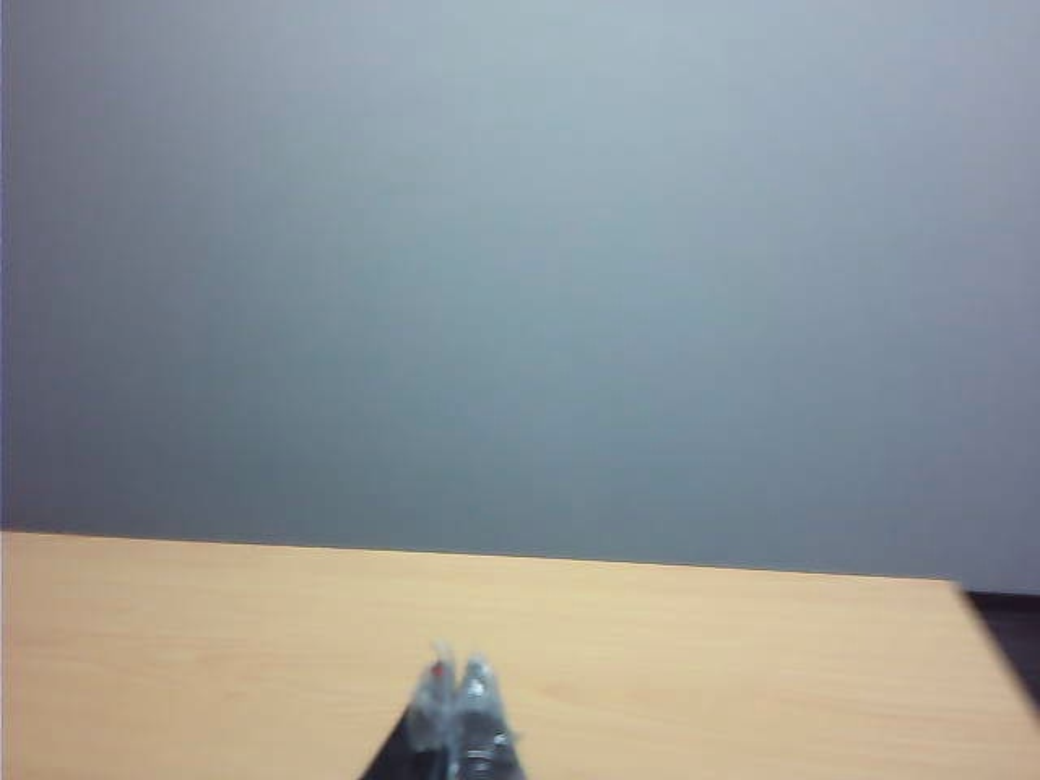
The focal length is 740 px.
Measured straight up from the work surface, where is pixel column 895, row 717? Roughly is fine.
0mm
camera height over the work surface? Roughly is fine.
402mm
